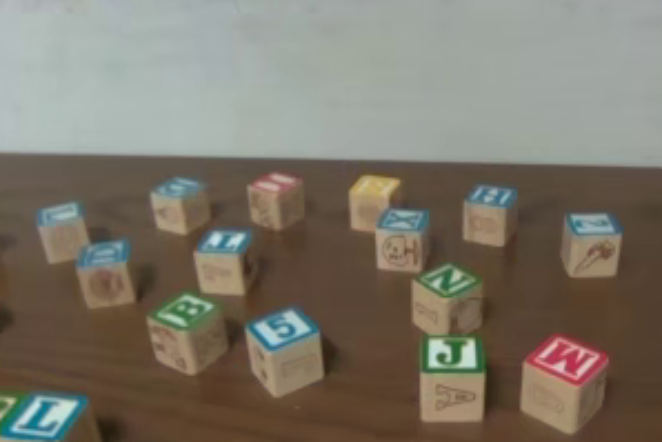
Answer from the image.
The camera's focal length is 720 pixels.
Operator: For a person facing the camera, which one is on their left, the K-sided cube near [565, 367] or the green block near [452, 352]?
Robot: the K-sided cube
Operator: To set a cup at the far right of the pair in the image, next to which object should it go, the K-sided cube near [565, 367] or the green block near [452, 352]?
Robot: the K-sided cube
